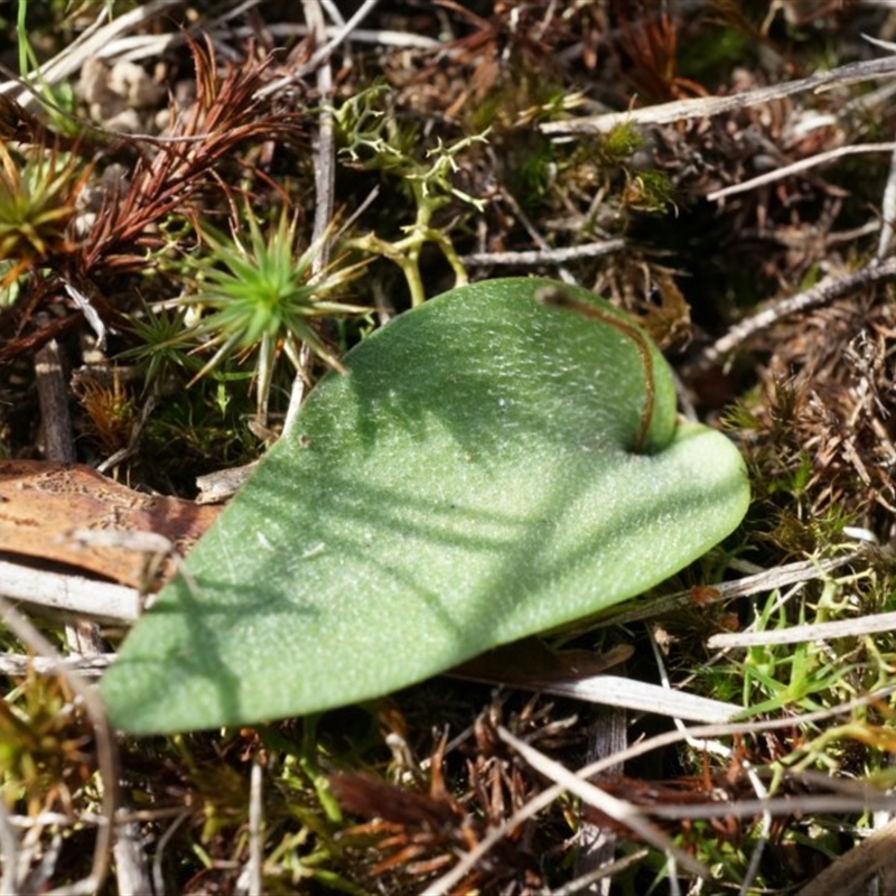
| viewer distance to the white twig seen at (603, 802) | 10 cm |
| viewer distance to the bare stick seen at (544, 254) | 12 cm |
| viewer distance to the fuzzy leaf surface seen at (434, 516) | 11 cm |
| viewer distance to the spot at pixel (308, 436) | 11 cm |
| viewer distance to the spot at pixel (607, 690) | 10 cm |
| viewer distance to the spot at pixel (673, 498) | 11 cm |
